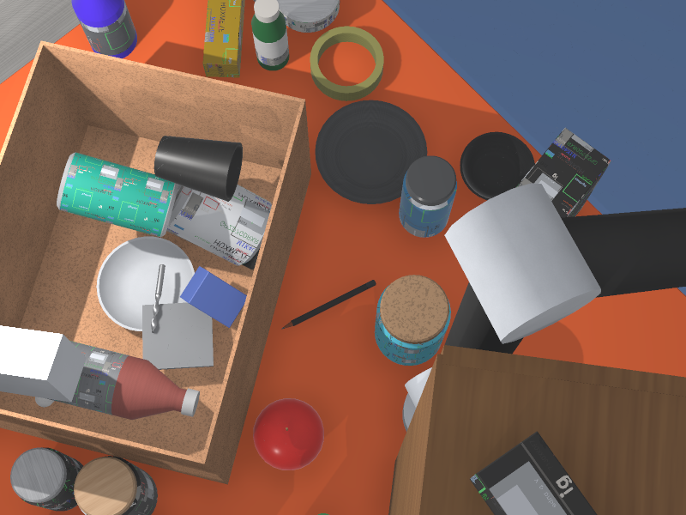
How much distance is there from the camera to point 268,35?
133.5 cm

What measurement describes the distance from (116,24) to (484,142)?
0.485 m

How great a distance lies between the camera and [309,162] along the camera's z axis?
133.9 cm

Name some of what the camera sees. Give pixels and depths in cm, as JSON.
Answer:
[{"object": "can", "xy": [117, 195], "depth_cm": 117.4}]

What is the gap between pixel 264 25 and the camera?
52.03 inches

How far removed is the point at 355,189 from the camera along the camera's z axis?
1.363 meters

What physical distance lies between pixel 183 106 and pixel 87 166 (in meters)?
0.147

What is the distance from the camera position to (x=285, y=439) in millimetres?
1209

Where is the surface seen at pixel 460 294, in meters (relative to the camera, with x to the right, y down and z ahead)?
(0.144, 0.046, 1.334)

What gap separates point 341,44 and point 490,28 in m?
0.916

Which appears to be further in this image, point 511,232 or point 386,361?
point 386,361

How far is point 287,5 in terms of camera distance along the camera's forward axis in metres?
1.412

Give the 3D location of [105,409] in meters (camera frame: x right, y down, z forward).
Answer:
(-0.264, 0.170, 1.209)

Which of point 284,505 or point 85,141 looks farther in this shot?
point 85,141

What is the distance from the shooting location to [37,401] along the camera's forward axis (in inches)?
50.24

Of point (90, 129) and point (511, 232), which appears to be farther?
point (90, 129)

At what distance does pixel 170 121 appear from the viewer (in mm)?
1316

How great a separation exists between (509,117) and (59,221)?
3.702ft
